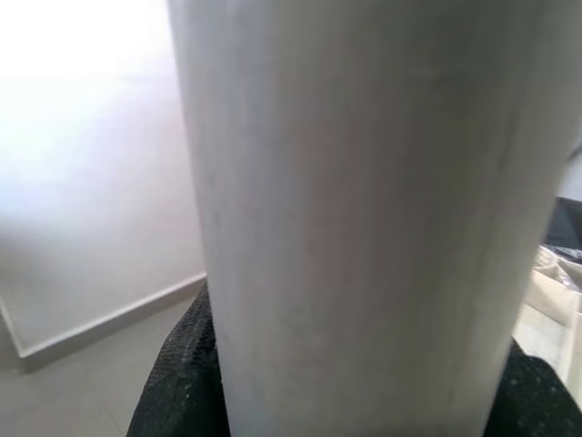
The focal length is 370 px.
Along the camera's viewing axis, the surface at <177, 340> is 2.7 inches out.
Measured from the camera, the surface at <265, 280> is 2.0 inches away.
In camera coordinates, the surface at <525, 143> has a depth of 1.7 inches.
